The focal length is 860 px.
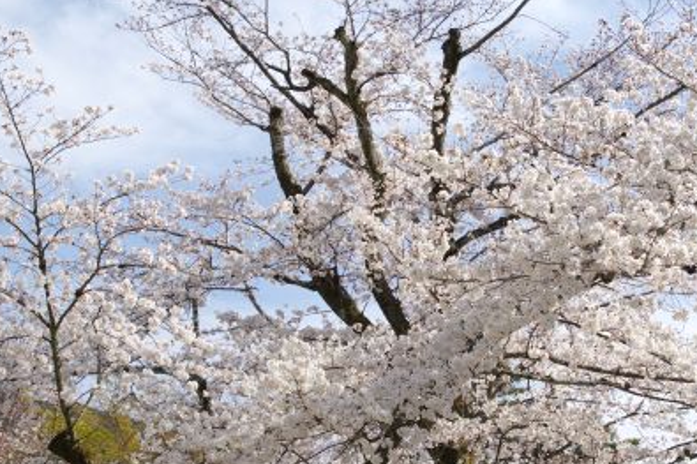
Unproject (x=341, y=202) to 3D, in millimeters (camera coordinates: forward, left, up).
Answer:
(7589, 58, 261)

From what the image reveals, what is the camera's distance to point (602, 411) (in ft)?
22.1

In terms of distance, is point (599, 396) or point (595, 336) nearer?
point (595, 336)

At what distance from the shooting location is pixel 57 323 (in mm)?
5359

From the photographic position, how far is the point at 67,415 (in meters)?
5.35

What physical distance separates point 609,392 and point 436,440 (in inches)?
67.5

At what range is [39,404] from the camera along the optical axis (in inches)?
435

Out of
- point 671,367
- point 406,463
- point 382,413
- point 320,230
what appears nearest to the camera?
point 382,413

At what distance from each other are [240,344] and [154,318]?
3.60ft

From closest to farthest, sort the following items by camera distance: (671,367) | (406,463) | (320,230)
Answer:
(671,367)
(406,463)
(320,230)

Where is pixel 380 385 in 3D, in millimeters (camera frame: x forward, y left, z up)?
(4670, -173, -834)

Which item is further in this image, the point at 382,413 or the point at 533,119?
the point at 533,119

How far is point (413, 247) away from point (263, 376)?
1.56 m

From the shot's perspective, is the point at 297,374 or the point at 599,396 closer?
the point at 297,374

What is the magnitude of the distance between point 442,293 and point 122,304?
2729mm

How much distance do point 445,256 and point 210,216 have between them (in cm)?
270

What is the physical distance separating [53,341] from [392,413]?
2080 millimetres

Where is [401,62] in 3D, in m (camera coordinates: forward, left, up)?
(8.69, -0.53, 1.70)

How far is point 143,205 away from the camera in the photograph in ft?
24.0

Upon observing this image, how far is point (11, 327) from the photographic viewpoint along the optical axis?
7182mm

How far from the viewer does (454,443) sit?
246 inches

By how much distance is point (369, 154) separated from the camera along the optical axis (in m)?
7.94

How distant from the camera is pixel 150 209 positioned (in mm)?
7390
